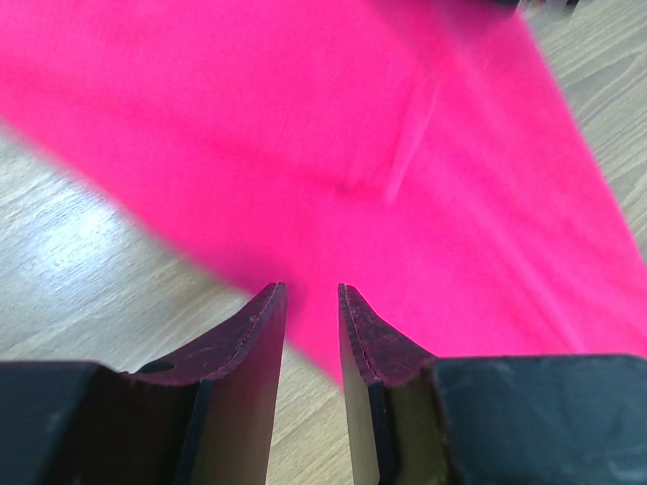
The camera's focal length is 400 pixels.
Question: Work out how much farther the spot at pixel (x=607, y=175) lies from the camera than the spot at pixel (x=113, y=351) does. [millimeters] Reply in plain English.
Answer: That's about 88 millimeters.

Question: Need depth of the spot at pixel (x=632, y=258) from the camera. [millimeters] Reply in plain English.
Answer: 277 millimeters, roughly.

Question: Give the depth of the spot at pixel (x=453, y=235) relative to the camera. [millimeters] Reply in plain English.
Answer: I'd estimate 221 millimeters.

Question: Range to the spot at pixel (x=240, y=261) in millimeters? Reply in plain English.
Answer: It's about 187 millimeters away.

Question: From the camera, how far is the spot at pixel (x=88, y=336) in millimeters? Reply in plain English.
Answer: It's roughly 171 millimeters from the lens.

